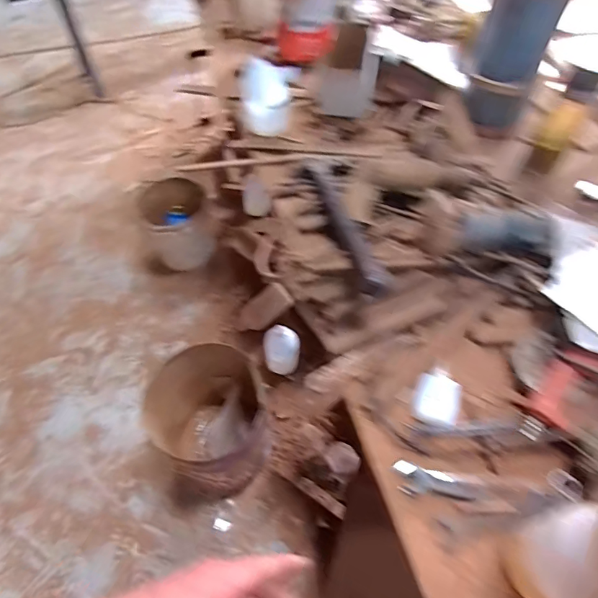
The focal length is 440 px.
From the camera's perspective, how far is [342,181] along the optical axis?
850mm

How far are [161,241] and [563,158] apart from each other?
1.268 meters

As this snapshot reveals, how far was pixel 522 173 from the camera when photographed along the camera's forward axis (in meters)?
0.931

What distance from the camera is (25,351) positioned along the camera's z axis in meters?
1.463

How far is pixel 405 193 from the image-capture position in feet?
2.700

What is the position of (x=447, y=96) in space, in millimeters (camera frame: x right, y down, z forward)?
(324, -443, 962)

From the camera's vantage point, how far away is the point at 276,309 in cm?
148.8

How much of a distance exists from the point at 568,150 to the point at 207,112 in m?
1.492

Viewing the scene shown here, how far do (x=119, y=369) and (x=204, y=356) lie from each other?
456 mm

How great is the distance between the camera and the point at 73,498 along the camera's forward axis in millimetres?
1210

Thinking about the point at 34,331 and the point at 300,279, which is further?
the point at 34,331

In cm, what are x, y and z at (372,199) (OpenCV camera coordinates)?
(13.6, -18.5, 81.7)

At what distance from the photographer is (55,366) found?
4.732 feet

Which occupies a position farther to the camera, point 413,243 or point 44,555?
point 44,555

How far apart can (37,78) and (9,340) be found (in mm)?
1605

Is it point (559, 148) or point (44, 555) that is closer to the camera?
point (559, 148)

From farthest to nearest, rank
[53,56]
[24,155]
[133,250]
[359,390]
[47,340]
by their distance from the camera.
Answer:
[53,56], [24,155], [133,250], [47,340], [359,390]

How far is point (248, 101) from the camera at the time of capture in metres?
0.989

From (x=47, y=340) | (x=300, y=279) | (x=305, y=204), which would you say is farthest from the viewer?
(x=47, y=340)

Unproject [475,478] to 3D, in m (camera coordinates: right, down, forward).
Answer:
(0.243, 0.247, 0.605)

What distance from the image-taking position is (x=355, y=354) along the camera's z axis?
70.4 centimetres

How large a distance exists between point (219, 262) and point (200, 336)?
0.293 metres

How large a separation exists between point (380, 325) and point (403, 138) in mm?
453
